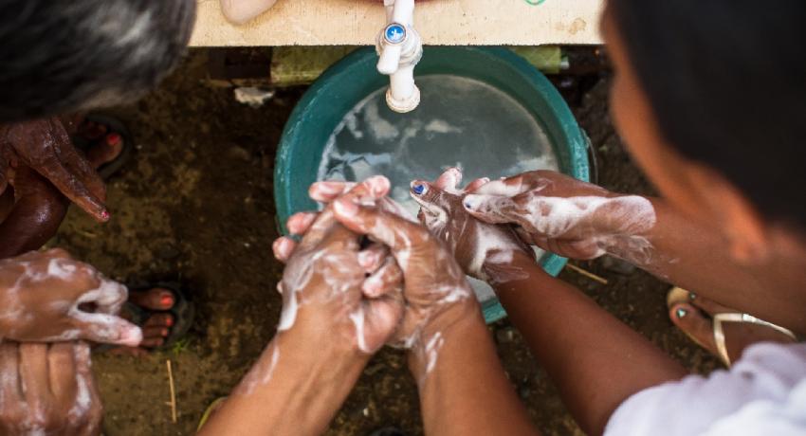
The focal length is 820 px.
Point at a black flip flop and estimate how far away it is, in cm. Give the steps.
Pixel: (144, 314)
Endpoints: (93, 349), (192, 304)
Span in the image = √((192 − 93)² + (349 − 304)²) = 109 px
Physical span ≈ 14.9 cm
Distance from the camera = focal length × physical span ÷ span in the image = 820 × 14.9 ÷ 109 = 112.1 cm
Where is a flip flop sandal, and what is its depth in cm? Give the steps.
Pixel: (719, 320)
Endpoints: (666, 303), (796, 340)
Span in the image = √((796 − 666)² + (340 − 303)²) = 135 px
Physical span ≈ 18.1 cm
Distance from the camera = focal length × physical span ÷ span in the image = 820 × 18.1 ÷ 135 = 109.9 cm
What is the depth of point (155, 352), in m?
1.149
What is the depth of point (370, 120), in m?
1.093
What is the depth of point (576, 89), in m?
1.149
